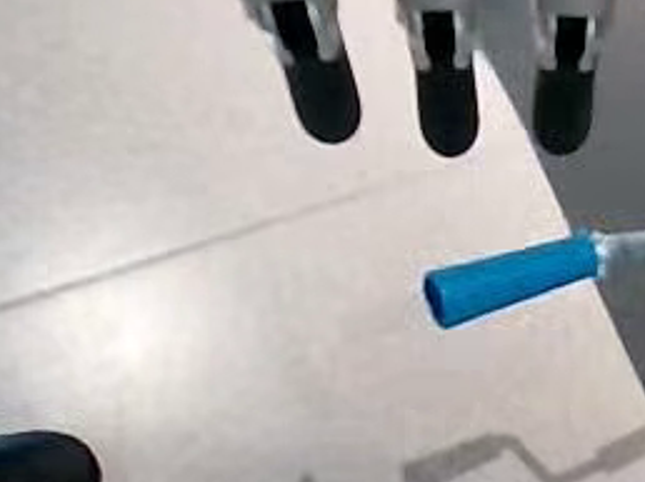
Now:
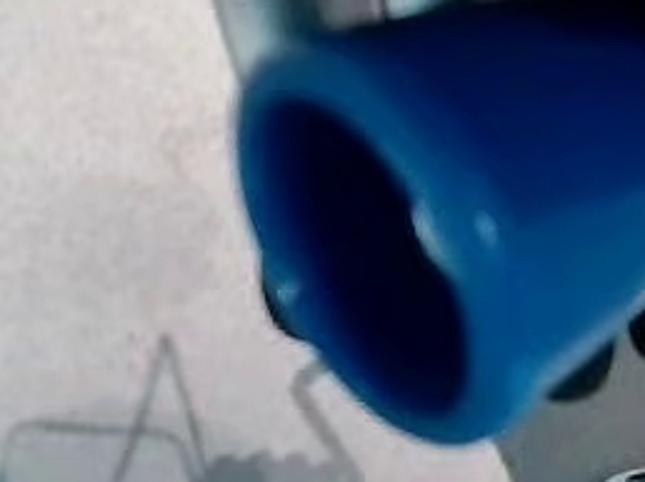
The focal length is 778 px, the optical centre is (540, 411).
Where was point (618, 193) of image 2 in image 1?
moved
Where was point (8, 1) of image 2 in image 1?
[390, 225]
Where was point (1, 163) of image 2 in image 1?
[379, 340]
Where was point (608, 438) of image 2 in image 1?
out of view
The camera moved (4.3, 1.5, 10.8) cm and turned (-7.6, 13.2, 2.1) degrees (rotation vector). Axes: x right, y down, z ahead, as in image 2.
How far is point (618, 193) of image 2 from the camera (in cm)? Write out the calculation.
In image 1: it moved, so can't triangulate
Depth by eye: about 6.6 cm
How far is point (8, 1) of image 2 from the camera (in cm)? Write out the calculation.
In image 1: (390, 225)
Lens distortion: small
Corrected for the turn = (390, 225) rotated by (7.6, -13.2, -2.1) degrees = (170, 101)
Disparity in x = 170 - 8 = 162 px
Pixels from centre = 170 - 540 = -370 px
Depth = (focal length * move right - pixels from centre * move ahead) / disparity = (778 * 4.3 - (-370) * 10.8) / 162 = (3345.4 - (-3996)) / 162 = 7341.4 / 162 = 45.3 cm
